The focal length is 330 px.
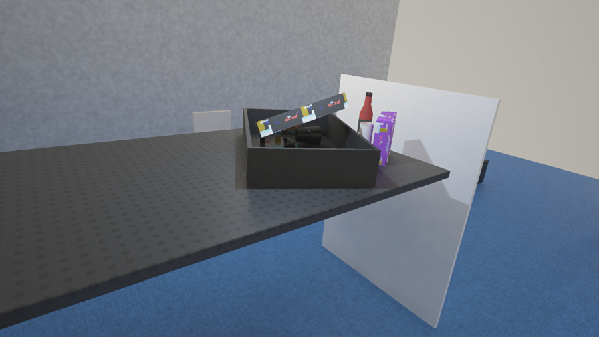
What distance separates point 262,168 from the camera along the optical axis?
96.4cm

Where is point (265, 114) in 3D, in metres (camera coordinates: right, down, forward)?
(-0.155, -0.242, 1.500)

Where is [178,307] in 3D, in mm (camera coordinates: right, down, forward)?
(-621, 710, 1706)

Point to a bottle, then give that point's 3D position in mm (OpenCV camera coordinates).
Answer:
(277, 142), at (-82, -97, 1252)

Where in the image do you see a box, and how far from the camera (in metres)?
(384,134), 1.209 metres

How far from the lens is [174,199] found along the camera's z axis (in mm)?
871

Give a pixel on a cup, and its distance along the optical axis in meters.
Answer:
(308, 137), 1.380 meters

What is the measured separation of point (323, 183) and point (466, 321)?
1.34 meters

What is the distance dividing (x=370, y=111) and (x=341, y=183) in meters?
0.55

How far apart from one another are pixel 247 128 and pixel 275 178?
0.26 metres

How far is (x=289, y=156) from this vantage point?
0.97 m

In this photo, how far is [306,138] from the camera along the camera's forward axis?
54.42 inches

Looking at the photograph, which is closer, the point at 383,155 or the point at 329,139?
the point at 383,155

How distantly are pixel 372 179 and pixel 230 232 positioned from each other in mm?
496

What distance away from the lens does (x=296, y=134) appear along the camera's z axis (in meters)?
1.41

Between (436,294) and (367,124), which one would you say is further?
(436,294)

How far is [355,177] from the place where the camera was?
102.8 cm

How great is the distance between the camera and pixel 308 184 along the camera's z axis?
3.307 feet

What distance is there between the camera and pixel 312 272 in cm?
204.6

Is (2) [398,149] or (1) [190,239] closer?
(1) [190,239]
